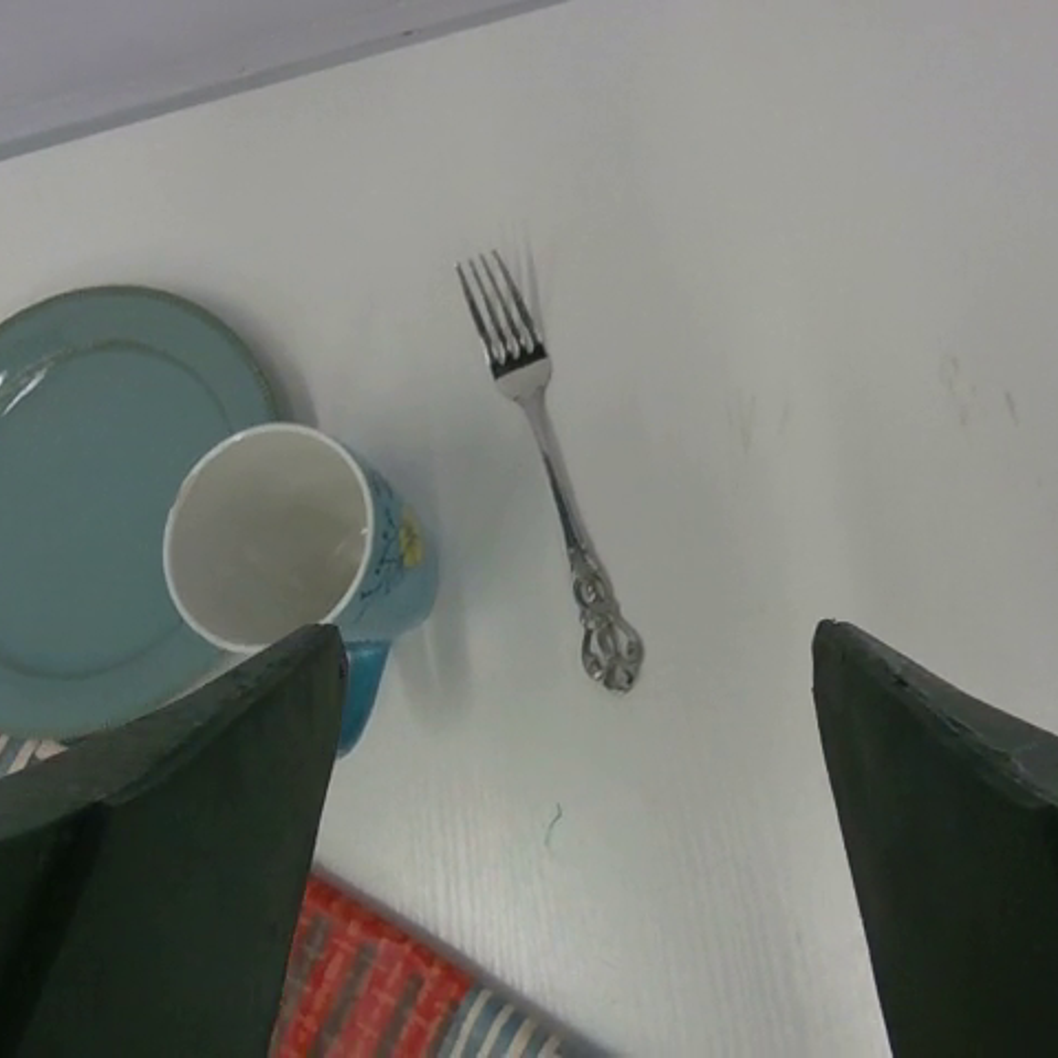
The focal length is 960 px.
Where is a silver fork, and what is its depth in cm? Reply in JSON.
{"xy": [554, 474], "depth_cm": 42.1}
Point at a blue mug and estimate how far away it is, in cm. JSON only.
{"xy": [294, 541], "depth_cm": 40.8}
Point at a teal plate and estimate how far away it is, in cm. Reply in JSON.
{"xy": [27, 508], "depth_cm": 47.0}
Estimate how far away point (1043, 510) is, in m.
0.379
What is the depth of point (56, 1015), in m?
0.069
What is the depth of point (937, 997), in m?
0.098
